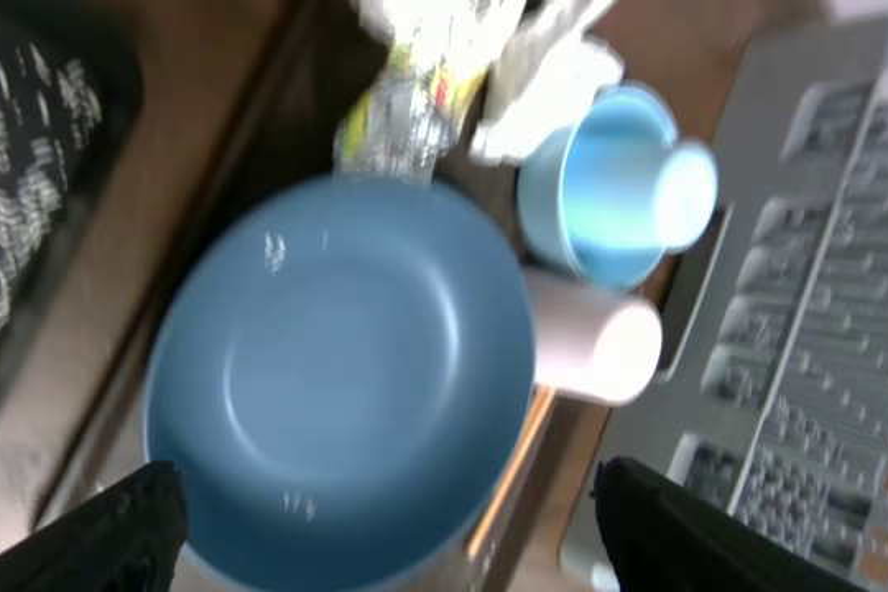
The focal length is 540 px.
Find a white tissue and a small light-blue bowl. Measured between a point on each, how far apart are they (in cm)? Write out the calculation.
White tissue: pixel (556, 66), depth: about 27.2 cm
Small light-blue bowl: pixel (630, 112), depth: about 32.5 cm
Gap across the image: about 6.2 cm
Depth gap = 32.5 - 27.2 = 5.3 cm
Straight-line distance = sqrt(gap across the image^2 + depth gap^2) = sqrt(6.2^2 + 5.3^2) = 8.2 cm
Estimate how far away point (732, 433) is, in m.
0.36
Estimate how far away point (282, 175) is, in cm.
25.8
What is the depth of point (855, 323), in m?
0.52
